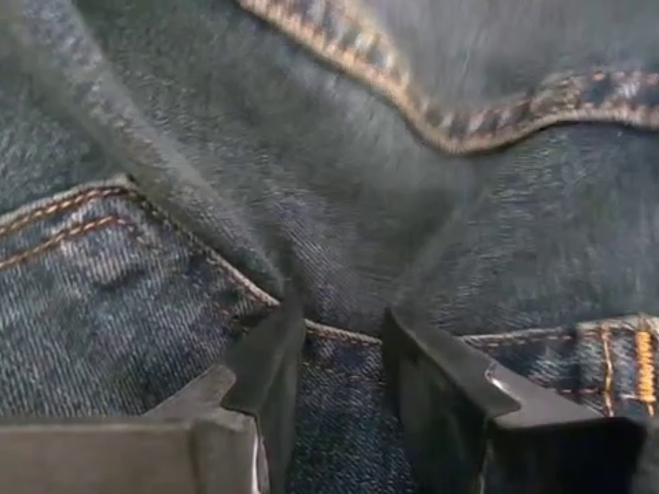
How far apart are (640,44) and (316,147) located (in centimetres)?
10.1

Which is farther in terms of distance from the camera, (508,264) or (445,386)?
(508,264)

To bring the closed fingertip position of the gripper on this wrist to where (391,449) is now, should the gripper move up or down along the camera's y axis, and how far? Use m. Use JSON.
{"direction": "down", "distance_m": 0.028}

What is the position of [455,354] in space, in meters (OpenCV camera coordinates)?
(0.022, 0.019, 0.079)

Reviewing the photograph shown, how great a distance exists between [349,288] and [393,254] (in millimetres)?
15

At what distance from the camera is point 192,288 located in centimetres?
10.1

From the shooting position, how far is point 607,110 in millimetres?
128

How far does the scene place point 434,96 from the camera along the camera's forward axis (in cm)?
12.3

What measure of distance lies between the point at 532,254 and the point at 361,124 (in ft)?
0.181

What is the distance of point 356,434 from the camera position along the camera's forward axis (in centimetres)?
10.5

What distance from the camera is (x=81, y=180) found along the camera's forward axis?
97mm

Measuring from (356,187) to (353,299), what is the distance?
2.8 centimetres

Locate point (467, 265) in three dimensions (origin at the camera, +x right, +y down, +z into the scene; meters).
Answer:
(0.035, 0.005, 0.115)

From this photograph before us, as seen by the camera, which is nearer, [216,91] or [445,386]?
[445,386]

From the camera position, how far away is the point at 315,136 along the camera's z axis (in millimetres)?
112

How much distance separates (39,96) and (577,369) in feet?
0.468

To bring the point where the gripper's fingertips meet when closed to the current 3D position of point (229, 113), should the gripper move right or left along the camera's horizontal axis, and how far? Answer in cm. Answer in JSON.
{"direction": "left", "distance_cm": 2.7}

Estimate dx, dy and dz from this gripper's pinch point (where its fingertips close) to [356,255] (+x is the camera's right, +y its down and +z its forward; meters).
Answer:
(0.004, -0.018, 0.003)

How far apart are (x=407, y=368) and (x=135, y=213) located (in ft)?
0.227

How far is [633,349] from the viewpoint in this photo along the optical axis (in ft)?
0.374

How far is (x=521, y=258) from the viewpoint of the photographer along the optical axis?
0.385ft

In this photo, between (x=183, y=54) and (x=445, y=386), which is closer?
(x=445, y=386)

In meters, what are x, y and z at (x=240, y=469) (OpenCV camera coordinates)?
(-0.010, 0.026, 0.051)

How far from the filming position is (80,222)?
0.096 m

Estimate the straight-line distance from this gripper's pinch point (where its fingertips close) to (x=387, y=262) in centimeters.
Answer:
2.1
